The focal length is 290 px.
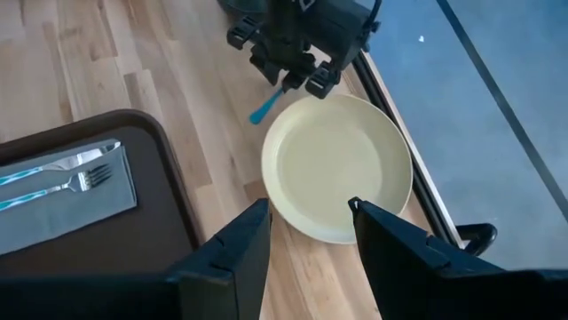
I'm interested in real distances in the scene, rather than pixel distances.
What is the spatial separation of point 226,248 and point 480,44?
2245 millimetres

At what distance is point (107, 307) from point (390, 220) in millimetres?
72

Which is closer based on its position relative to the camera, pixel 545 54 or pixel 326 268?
pixel 326 268

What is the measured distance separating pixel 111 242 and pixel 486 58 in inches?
84.41

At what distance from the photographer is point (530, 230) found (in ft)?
4.778

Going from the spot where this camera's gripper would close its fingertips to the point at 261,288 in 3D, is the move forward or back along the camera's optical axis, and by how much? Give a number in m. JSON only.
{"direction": "back", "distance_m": 0.022}

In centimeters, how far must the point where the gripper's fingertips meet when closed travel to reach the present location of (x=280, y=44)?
32.9

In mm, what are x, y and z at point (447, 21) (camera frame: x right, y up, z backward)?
(1006, 879, -1806)

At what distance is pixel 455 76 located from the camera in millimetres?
1686

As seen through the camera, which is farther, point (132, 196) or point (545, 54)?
point (545, 54)

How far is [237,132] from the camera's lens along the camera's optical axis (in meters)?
0.492

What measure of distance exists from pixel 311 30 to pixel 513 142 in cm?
177.1

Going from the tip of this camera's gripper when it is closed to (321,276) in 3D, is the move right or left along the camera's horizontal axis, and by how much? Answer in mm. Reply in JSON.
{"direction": "right", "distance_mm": 40}

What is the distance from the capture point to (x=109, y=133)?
456 mm

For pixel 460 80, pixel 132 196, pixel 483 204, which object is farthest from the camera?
pixel 460 80

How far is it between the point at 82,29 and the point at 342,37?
0.473 meters

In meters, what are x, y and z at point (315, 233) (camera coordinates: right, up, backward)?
(0.042, -0.113, -0.449)

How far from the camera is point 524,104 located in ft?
5.571

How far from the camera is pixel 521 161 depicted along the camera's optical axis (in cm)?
157.3

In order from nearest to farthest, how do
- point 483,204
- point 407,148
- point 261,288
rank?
point 261,288 → point 407,148 → point 483,204

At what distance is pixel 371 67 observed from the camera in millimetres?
560

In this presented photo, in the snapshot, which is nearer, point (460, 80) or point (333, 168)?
point (333, 168)

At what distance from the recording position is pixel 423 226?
1.607 feet

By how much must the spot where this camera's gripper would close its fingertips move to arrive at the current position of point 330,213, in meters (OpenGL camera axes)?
(0.058, -0.068, -0.365)

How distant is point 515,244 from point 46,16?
1.928 metres

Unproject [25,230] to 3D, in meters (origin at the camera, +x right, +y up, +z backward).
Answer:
(-0.365, -0.097, -0.394)

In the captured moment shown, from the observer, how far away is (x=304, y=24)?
336 millimetres
